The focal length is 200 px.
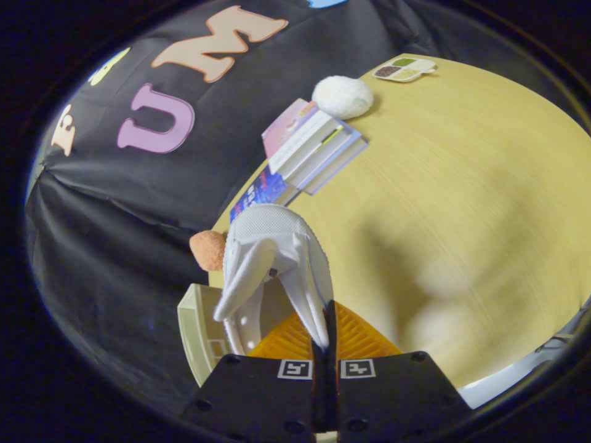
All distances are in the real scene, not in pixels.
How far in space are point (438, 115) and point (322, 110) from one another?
253 millimetres

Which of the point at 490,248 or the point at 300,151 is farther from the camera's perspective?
the point at 300,151

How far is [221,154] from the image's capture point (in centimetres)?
76.0

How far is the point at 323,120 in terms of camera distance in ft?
1.103

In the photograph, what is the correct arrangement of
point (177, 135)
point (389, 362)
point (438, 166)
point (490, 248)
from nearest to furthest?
point (389, 362) < point (490, 248) < point (438, 166) < point (177, 135)

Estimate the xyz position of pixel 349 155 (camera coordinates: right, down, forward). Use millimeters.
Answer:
(102, -151, 370)

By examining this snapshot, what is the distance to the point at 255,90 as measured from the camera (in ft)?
1.870

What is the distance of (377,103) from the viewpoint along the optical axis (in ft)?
1.264

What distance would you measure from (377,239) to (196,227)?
984 mm

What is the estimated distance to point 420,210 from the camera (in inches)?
9.76

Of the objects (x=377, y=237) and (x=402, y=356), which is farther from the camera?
(x=377, y=237)

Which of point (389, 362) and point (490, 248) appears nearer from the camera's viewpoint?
point (389, 362)

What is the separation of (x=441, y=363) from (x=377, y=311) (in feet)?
0.437

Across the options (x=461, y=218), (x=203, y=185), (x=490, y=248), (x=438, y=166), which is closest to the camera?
(x=490, y=248)

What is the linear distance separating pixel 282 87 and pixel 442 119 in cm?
57.0

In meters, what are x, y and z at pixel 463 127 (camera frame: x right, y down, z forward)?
(0.271, -0.191, 0.213)

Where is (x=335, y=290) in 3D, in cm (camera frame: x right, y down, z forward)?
(6.3, 12.9, 30.4)

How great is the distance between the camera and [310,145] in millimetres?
359

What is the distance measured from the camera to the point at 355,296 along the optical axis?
27.5 centimetres

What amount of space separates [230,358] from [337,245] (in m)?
0.289

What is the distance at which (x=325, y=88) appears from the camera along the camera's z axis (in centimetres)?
35.4

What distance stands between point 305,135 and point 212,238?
0.472 meters

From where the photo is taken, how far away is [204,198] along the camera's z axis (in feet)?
2.954
